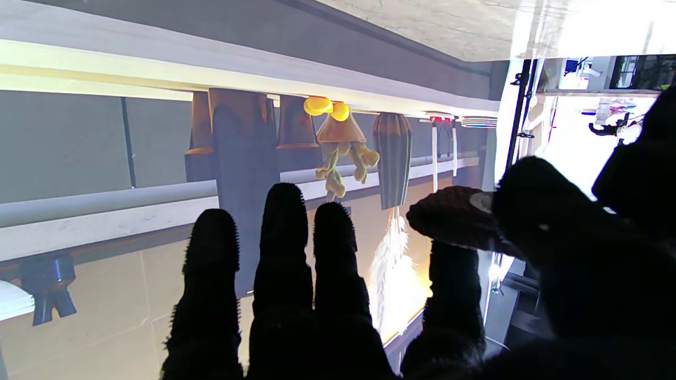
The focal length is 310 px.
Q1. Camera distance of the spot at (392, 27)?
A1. 56 centimetres.

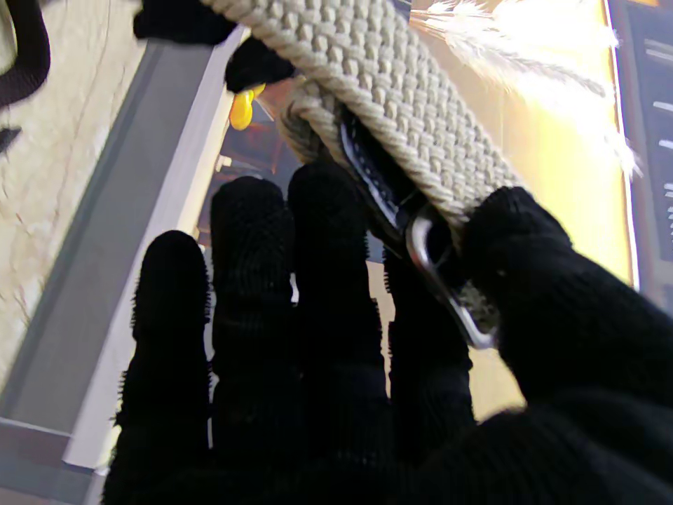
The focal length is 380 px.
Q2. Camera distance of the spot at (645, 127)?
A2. 54 centimetres.

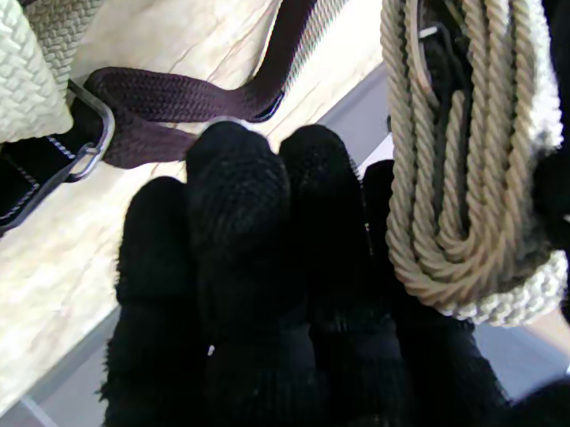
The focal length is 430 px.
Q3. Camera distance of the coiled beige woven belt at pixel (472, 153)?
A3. 9 centimetres.

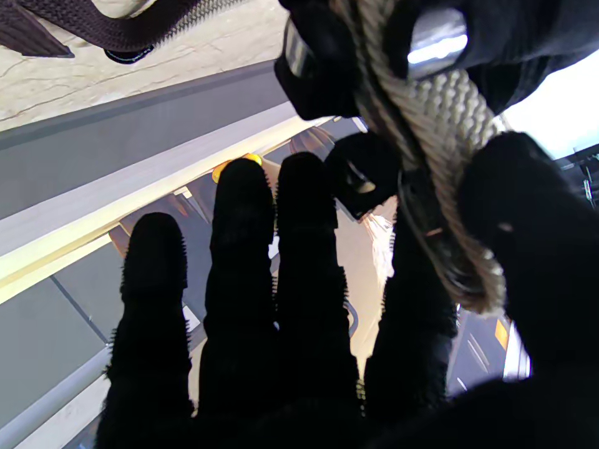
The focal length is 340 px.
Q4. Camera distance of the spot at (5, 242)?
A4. 31 centimetres.

